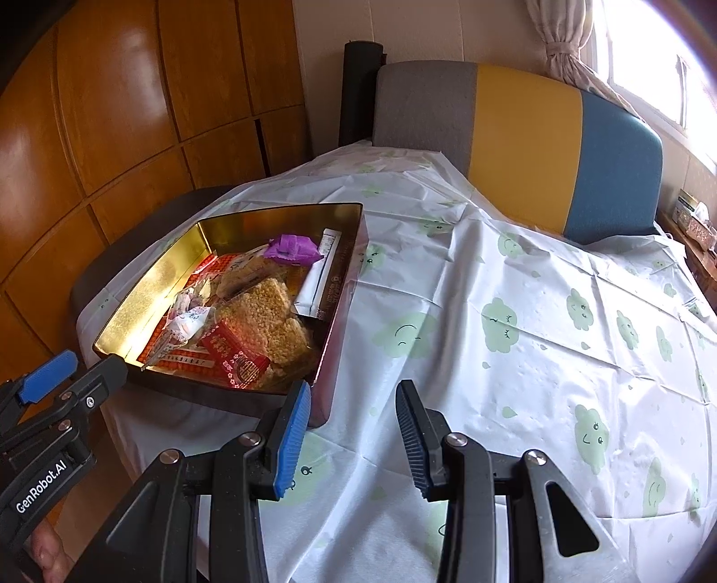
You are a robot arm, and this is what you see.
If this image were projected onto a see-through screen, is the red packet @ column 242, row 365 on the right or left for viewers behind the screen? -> Right
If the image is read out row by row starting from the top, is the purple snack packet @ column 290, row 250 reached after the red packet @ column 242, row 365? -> No
